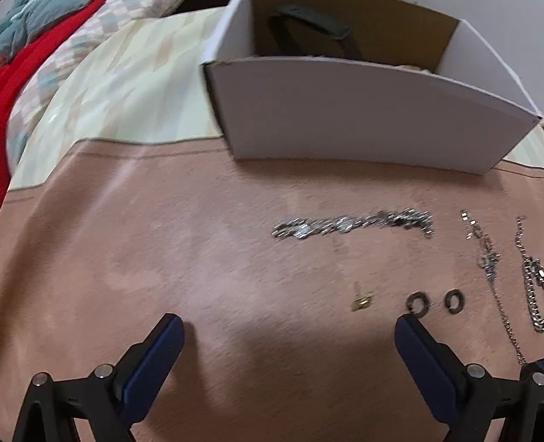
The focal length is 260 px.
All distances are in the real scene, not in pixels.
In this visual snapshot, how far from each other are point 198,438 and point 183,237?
0.352 feet

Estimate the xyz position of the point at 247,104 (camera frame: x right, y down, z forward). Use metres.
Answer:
(-0.012, -0.052, 0.109)

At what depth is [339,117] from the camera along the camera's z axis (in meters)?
0.11

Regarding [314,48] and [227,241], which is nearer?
[227,241]

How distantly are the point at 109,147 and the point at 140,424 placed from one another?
172 millimetres

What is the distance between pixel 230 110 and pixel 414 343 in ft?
0.42

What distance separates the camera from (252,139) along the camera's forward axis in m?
0.13

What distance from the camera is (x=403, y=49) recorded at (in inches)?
6.58

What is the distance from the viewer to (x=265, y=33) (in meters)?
0.17

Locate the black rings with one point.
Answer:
[424, 310]

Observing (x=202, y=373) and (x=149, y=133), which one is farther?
(x=149, y=133)

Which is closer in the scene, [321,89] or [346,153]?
[321,89]

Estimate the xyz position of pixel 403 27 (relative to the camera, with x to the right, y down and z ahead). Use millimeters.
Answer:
(101, -159, 148)

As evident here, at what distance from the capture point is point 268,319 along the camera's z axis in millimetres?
117

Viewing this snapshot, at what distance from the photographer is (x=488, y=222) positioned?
0.420 feet

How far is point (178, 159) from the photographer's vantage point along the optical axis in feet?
0.50

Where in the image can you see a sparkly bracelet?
(351, 223)

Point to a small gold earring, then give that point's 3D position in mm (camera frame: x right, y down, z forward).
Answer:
[361,300], at (43, 38, 117)

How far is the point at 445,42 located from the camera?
147 mm

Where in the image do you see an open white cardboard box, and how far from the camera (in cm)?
[363,116], 11.2 cm

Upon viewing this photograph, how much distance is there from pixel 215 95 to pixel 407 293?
0.13 metres
